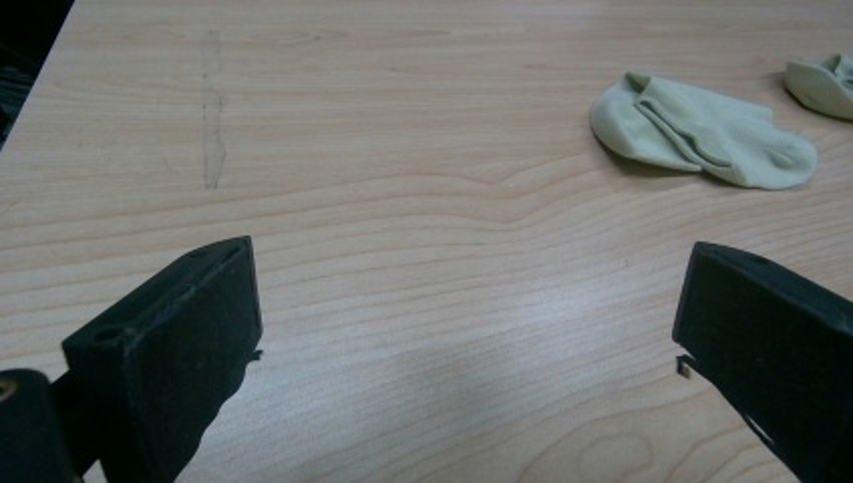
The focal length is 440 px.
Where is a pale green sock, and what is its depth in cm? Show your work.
Pixel: (676, 125)
Opposite edges: (593, 104), (816, 160)
Apparent span = sqrt((816 - 593)^2 + (160 - 104)^2) = 230 px
Physical span ≈ 11.8 cm
Depth = focal length * physical span / apparent span = 440 * 11.8 / 230 = 22.6 cm
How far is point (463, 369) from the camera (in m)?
0.138
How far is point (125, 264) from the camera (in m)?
0.150
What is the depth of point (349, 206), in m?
0.182
